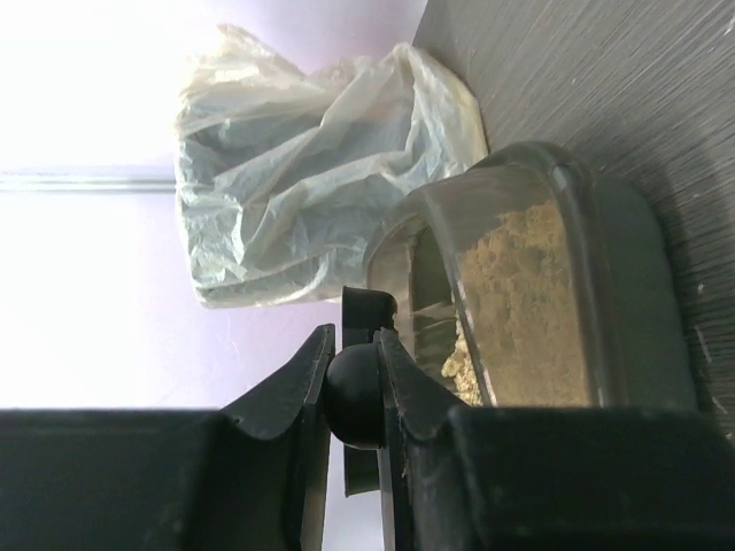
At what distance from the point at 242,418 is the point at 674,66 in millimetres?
241

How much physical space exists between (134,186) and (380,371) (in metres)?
1.008

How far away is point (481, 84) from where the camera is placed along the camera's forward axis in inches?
15.83

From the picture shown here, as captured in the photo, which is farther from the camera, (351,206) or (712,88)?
(351,206)

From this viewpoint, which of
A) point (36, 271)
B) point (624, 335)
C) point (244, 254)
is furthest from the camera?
point (36, 271)

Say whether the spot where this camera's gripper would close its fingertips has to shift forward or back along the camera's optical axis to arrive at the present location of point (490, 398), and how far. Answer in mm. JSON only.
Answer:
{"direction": "forward", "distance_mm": 40}

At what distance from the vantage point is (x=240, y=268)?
42.4cm

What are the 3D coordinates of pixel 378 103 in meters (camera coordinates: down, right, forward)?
(-0.178, 0.017, 0.452)

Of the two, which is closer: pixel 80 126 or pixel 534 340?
pixel 534 340

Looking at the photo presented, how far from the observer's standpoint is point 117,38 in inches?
23.46

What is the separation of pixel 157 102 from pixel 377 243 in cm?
58.1

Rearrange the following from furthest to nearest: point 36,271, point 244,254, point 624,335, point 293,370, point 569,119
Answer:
point 36,271
point 244,254
point 569,119
point 624,335
point 293,370

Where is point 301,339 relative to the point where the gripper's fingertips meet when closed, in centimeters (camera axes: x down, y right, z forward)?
(10.4, -12.3, 79.5)

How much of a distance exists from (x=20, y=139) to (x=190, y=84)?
0.589 meters

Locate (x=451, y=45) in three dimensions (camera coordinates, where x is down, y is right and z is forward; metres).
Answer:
(-0.246, 0.095, 0.467)

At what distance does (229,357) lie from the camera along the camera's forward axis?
0.912 metres

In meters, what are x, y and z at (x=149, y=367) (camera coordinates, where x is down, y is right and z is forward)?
(0.172, -0.417, 0.884)

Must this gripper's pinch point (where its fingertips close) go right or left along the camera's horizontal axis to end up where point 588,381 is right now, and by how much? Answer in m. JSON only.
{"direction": "right", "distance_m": 0.093}

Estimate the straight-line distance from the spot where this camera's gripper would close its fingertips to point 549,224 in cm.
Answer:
10.2

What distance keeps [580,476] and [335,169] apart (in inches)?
15.54

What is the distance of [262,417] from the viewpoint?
2.94 inches

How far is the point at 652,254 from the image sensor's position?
7.88 inches

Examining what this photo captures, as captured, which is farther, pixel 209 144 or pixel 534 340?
pixel 209 144

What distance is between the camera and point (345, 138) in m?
0.438

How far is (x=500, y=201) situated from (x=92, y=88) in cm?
72.9

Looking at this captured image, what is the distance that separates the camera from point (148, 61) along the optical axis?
25.19 inches

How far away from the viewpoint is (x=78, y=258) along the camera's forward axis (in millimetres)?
915
